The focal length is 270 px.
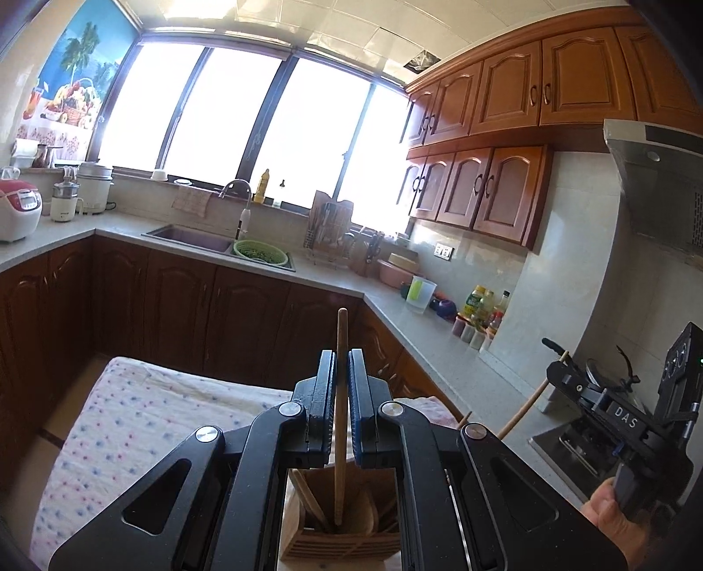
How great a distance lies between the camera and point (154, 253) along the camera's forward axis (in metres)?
1.02

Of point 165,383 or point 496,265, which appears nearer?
point 165,383

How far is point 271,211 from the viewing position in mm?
1617

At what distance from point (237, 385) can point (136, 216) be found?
152.1cm

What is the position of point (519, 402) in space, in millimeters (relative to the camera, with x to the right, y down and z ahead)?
(556, 349, 645)

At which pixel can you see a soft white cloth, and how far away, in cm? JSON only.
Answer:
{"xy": [132, 422], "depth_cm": 29.6}

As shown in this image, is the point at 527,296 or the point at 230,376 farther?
the point at 230,376

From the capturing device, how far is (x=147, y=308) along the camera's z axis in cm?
108.3

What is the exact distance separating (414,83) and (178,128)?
67.46 inches

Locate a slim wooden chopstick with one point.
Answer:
(341, 422)

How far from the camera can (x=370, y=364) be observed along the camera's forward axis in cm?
110.9

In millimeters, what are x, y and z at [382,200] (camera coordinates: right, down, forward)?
(332, -665, 1953)

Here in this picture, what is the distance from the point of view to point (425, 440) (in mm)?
64

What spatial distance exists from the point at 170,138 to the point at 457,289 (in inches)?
84.65

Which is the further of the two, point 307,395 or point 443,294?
point 443,294

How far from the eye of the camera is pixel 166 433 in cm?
31.6

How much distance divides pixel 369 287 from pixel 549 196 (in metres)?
1.01

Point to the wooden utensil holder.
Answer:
[341, 536]

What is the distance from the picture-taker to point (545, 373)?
648 mm

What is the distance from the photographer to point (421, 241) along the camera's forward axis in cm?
193.1
